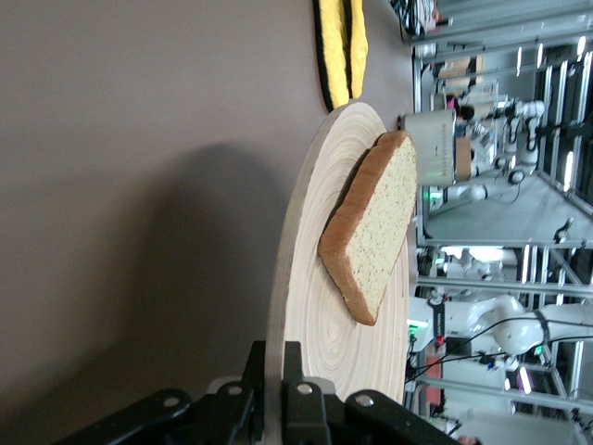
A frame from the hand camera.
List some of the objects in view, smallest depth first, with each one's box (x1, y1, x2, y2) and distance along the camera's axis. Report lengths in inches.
1. bread slice: [318, 131, 417, 325], 8.2 in
2. yellow black cloth: [313, 0, 368, 111], 20.0 in

